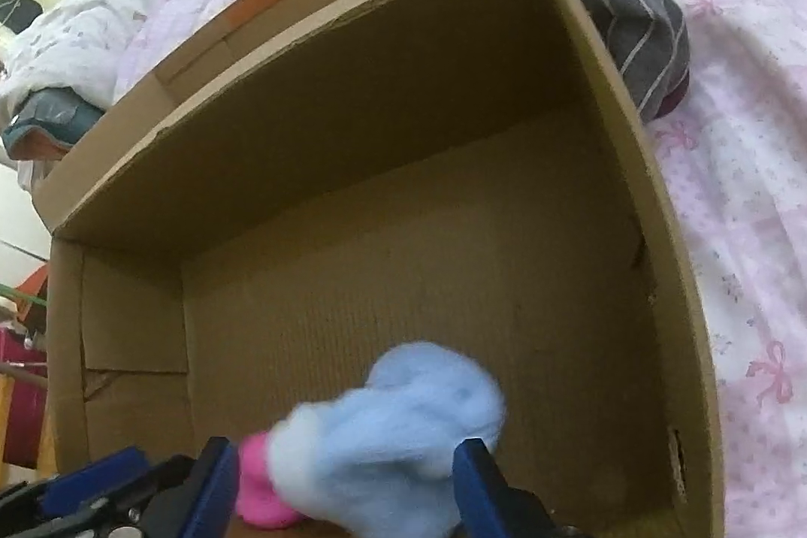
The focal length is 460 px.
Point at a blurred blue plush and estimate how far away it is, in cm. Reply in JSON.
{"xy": [405, 435], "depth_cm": 14.7}
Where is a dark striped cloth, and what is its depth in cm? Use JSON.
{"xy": [630, 14], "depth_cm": 13.7}
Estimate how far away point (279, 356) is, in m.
0.259
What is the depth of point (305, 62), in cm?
14.2
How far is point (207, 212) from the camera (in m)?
0.247
